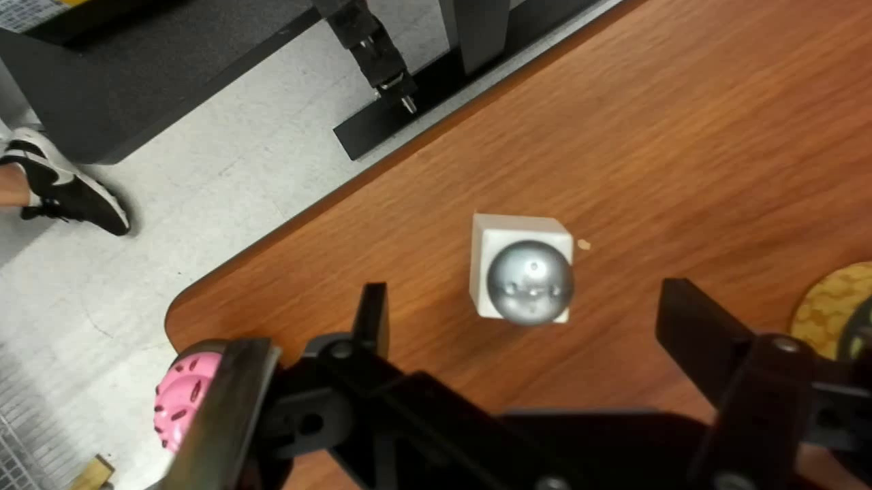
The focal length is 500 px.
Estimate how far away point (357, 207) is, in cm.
22.7
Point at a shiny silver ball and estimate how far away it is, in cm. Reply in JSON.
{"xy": [531, 288], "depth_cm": 14.5}
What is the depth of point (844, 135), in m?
0.205
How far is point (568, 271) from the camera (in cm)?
14.5
